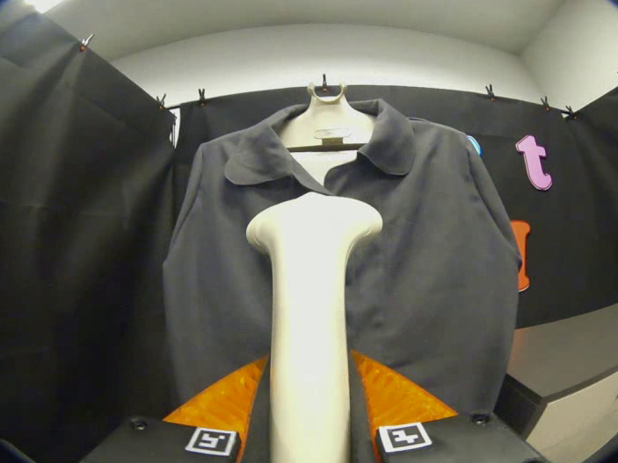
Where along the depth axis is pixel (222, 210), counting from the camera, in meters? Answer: I'd estimate 0.352 m.
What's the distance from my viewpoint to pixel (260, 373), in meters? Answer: About 0.115 m from the camera.
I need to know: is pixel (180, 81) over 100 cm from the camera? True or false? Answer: true
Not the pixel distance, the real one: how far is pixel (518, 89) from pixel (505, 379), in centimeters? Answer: Best guess: 254.8 cm.
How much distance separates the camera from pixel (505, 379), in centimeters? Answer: It's roughly 27.2 cm from the lens.
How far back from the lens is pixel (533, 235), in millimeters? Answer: Depth: 945 mm.
